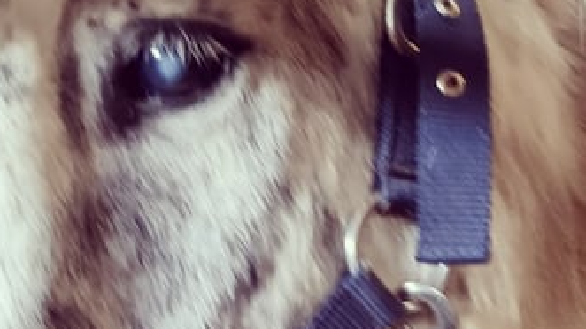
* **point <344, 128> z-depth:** 16.9 in
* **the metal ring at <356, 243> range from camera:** 16.6 in
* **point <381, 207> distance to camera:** 16.7 in
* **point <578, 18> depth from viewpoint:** 17.6 in
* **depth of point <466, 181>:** 16.6 in
